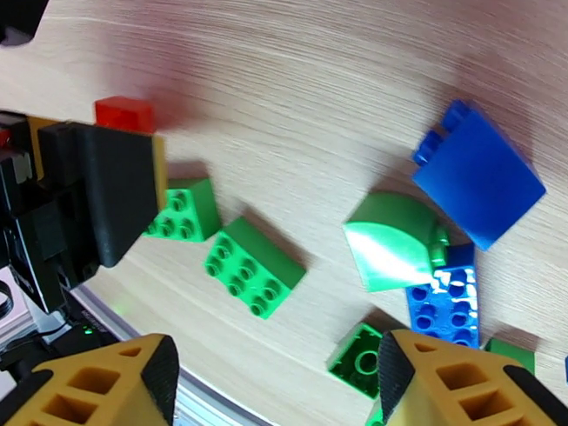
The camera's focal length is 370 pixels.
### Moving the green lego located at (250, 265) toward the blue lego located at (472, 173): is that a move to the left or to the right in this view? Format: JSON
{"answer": "right"}

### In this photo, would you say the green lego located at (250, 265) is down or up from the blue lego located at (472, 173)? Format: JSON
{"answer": "down"}

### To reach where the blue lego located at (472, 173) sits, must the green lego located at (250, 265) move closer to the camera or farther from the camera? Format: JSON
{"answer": "closer"}

